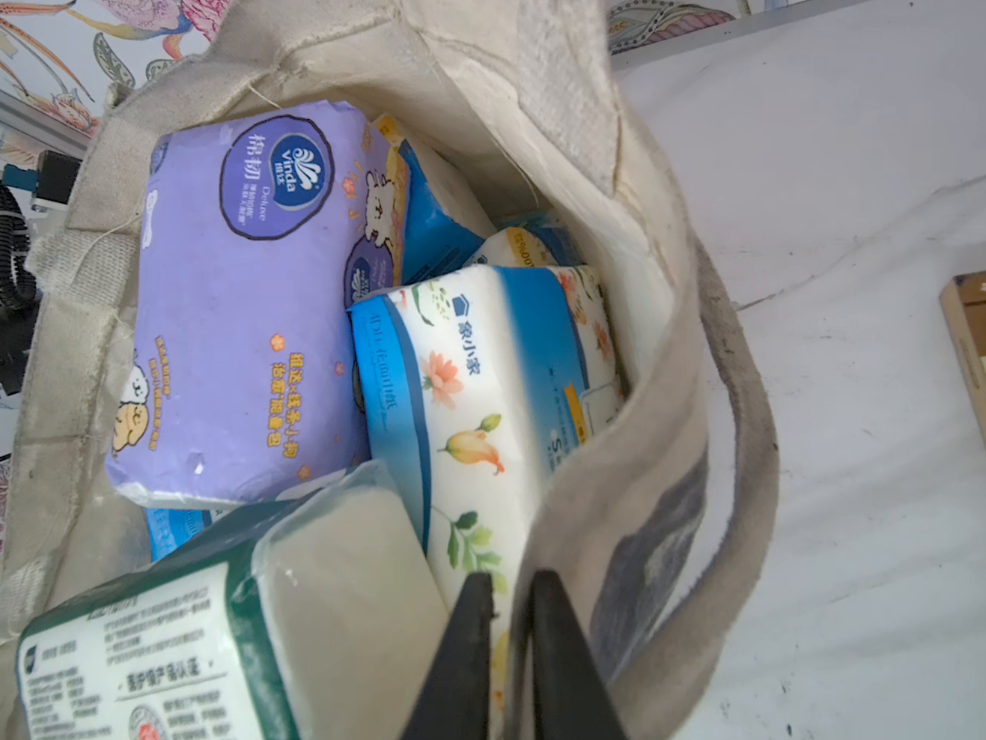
Give an estimate of the overall length of the lilac pack at x=248, y=322. (Unit: cm) Tell me briefly. That's around 12.9 cm.
At what distance from the camera does the green-white pack at x=155, y=672 appear in cm? Tell me briefly. 12.1 cm, roughly.
Between the lilac pack at x=248, y=322 and the green-white pack at x=155, y=672, what's the distance in cm? Tell me briefly. It comes to 9.1 cm.
